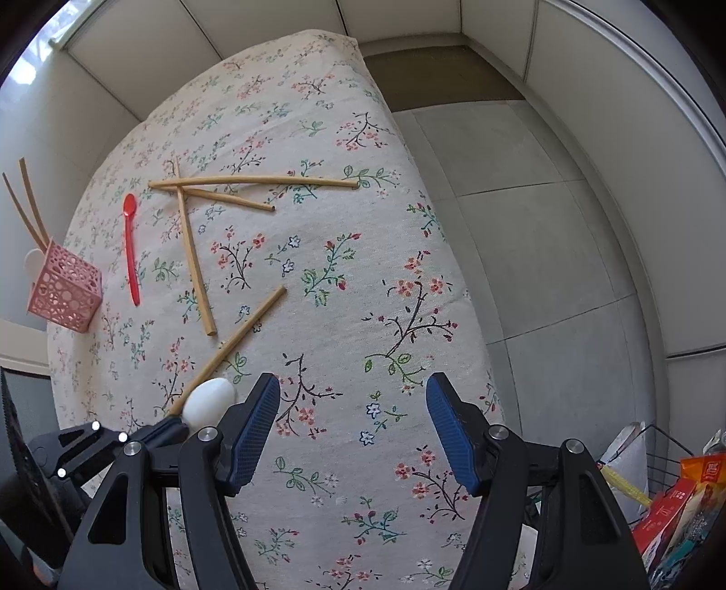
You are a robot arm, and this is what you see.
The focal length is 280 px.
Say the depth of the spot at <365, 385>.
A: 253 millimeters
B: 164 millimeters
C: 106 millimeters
B
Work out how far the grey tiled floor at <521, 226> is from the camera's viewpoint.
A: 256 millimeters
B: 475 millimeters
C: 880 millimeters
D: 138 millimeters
B
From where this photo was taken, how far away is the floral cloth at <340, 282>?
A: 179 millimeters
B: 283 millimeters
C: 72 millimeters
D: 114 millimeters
A
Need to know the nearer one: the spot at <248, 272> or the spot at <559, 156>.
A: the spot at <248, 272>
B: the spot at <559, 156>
A
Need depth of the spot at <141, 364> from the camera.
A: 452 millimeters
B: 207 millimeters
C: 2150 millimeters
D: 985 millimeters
B
